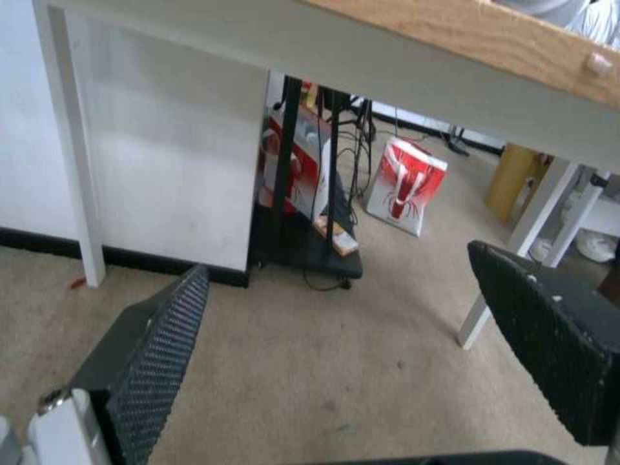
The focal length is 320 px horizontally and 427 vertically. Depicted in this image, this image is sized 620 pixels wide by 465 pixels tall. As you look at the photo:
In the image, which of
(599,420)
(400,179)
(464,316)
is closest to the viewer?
(599,420)

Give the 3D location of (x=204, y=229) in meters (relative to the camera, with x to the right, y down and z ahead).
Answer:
(-0.317, -0.023, 0.925)

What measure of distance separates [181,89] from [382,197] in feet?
3.350

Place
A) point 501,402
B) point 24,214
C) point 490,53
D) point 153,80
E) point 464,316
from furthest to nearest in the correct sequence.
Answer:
1. point 464,316
2. point 501,402
3. point 24,214
4. point 153,80
5. point 490,53

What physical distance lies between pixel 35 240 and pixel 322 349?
86.7cm

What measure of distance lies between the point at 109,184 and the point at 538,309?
97.9 cm

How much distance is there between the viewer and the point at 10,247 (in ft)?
2.923

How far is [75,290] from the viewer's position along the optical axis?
852 mm

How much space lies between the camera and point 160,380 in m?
0.084

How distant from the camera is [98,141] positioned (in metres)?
0.787

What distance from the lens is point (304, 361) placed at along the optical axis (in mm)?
883

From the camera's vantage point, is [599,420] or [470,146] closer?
[599,420]

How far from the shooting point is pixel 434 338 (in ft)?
3.559

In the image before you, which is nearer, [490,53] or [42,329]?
[490,53]

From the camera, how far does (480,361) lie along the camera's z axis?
3.488 ft

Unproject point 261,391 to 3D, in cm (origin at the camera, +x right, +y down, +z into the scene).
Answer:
(-12.7, 28.9, 79.1)

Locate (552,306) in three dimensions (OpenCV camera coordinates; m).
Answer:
(0.059, 0.012, 0.076)

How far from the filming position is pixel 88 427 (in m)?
0.063

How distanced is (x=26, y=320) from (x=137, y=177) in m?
0.372

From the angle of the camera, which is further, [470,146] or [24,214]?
[470,146]

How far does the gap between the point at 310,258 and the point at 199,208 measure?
0.396m

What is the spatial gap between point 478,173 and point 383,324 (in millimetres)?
1976

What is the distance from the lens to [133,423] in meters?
0.073
